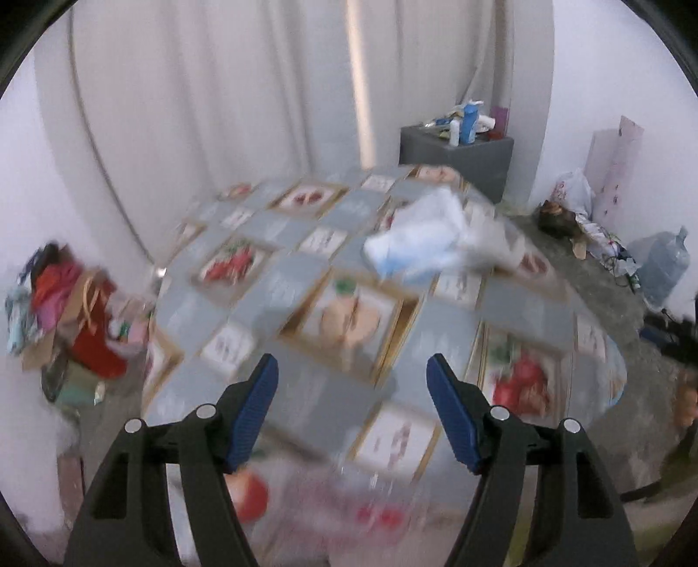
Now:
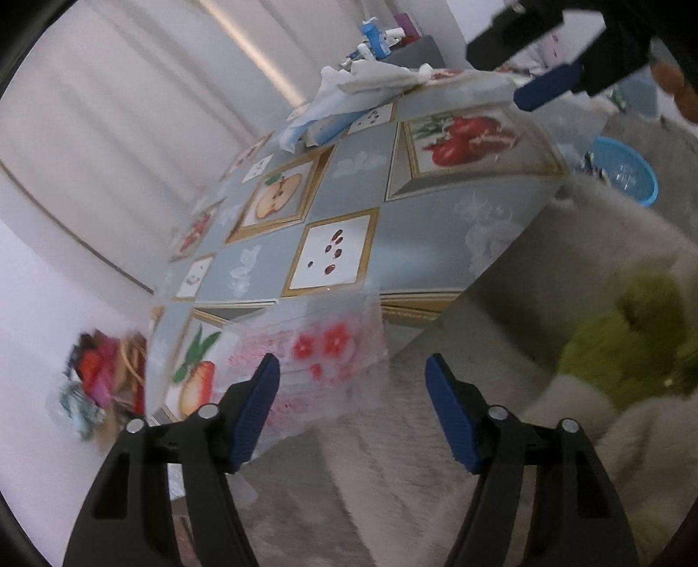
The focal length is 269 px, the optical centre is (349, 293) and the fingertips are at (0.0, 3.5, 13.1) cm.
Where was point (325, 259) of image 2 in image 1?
[391, 445]
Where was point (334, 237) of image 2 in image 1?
[403, 427]
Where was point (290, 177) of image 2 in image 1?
[367, 308]
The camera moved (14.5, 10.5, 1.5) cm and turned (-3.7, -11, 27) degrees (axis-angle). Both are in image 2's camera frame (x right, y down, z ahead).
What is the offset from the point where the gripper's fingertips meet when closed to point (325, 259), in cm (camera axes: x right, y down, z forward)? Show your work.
Match in image 1: (391, 445)
Lens distortion: too large to triangulate
Depth ≈ 18.1 cm
Right of the camera = (x - centre x) * depth / focal length = (325 - 349) * 18.1 / 269 = -1.6 cm
Down from the camera = (y - centre y) * depth / focal length = (259 - 293) * 18.1 / 269 = -2.3 cm
From the fingertips = (right, down, depth) - fingertips = (-1.6, -2.3, 18.1) - (0.0, 3.5, 13.1) = (-1.6, -5.8, 5.0) cm
Is that point where the fingertips would close? no
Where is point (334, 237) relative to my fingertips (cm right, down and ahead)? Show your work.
Match in image 1: (403, 427)
Lens distortion: too large to triangulate
Depth ≈ 18.7 cm
Right of the camera = (x - centre x) * depth / focal length = (334 - 349) * 18.7 / 269 = -1.0 cm
Down from the camera = (y - centre y) * depth / focal length = (237 - 293) * 18.7 / 269 = -3.9 cm
From the fingertips = (right, down, depth) - fingertips = (-1.0, -3.9, 18.7) - (0.0, 3.5, 13.1) = (-1.0, -7.4, 5.6) cm
Is that point where the fingertips would close? no
